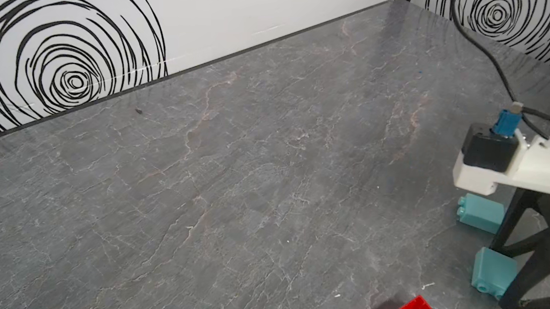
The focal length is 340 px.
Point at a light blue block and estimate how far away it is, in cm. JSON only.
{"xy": [496, 269], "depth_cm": 32.7}
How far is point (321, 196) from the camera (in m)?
0.399
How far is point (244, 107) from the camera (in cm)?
50.3
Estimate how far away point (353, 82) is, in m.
0.557
